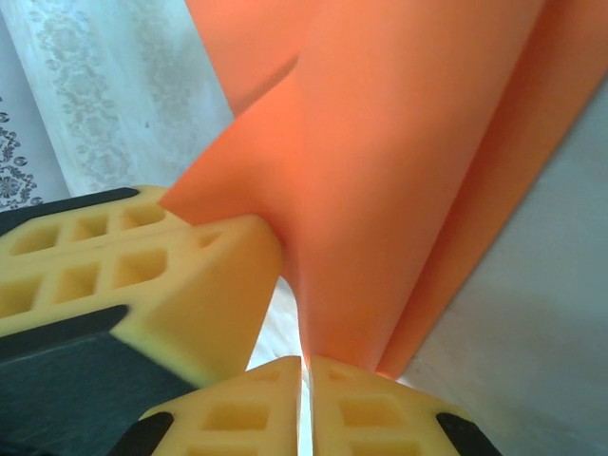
the surface at (203, 211) camera range:
81mm.
camera depth of the surface at (467, 345):
71mm.
proximity winner the surface at (431, 411) vs the surface at (206, 121):
The surface at (431, 411).
distance from camera to the surface at (389, 222):
69mm.
measured depth of the surface at (166, 382):
68mm.
